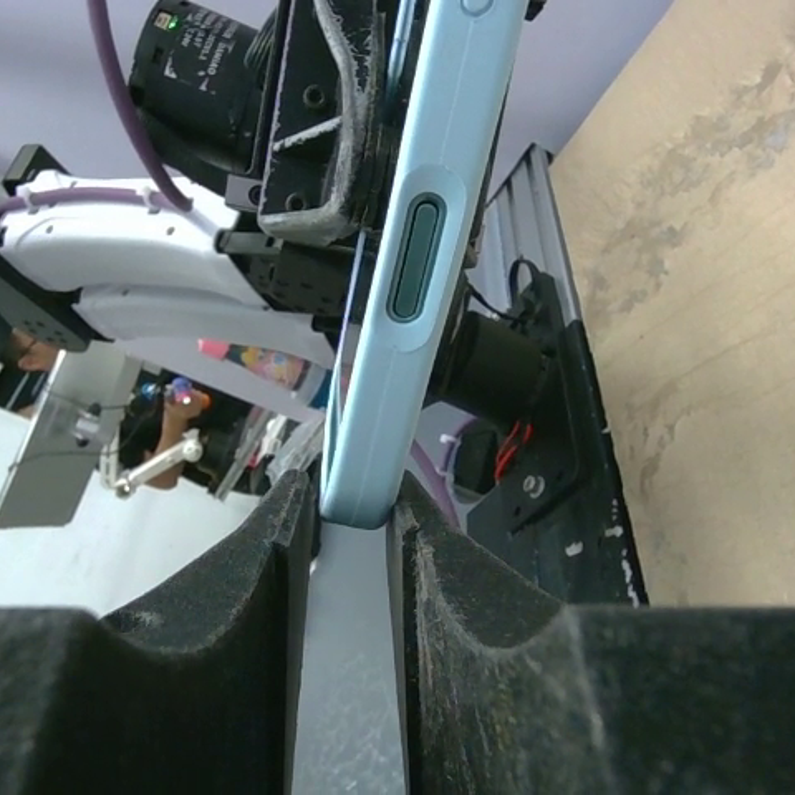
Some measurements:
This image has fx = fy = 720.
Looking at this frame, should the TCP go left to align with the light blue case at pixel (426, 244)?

no

